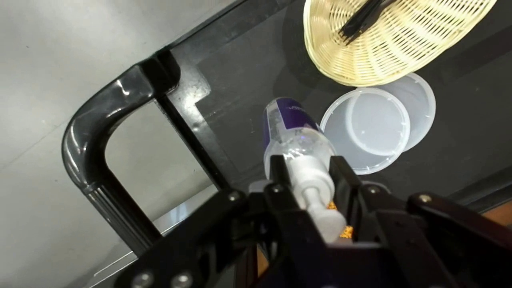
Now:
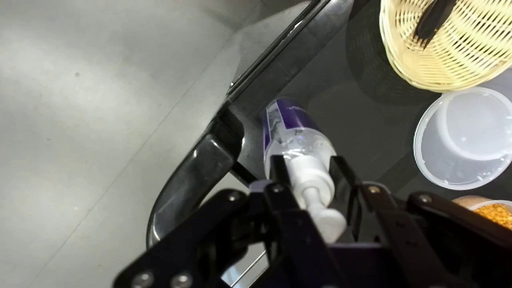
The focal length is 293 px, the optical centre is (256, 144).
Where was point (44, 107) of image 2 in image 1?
[29, 13]
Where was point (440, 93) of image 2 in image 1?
[354, 88]
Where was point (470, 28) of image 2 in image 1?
[390, 38]
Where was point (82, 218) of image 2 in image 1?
[48, 132]
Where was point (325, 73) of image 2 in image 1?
[261, 43]
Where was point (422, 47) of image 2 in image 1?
[345, 43]
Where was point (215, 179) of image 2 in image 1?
[134, 103]
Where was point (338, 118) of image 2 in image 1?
[264, 86]
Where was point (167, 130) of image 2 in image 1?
hidden
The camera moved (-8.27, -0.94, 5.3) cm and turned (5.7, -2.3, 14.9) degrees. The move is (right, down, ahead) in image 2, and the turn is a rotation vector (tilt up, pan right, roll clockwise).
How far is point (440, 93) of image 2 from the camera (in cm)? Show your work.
Match in image 1: (354, 88)
Lens distortion: small
Corrected for the turn = (354, 88) rotated by (-5.7, 2.3, -14.9) degrees = (351, 92)
Parallax in x = 351 - 440 = -89 px
Pixels from centre = 351 - 256 = 95 px
Depth = (focal length * move right - pixels from centre * move ahead) / parallax = (293 * (-8.27) - 95 * 5.3) / (-89) = (-2423.11 - 503.5) / (-89) = -2926.61 / (-89) = 32.9 cm
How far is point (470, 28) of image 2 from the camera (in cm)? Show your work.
Match in image 1: (390, 38)
Lens distortion: small
Corrected for the turn = (390, 38) rotated by (-5.7, 2.3, -14.9) degrees = (372, 37)
Parallax in x = 372 - 470 = -98 px
Pixels from centre = 372 - 256 = 116 px
Depth = (focal length * move right - pixels from centre * move ahead) / parallax = (293 * (-8.27) - 116 * 5.3) / (-98) = (-2423.11 - 614.8) / (-98) = -3037.91 / (-98) = 31.0 cm
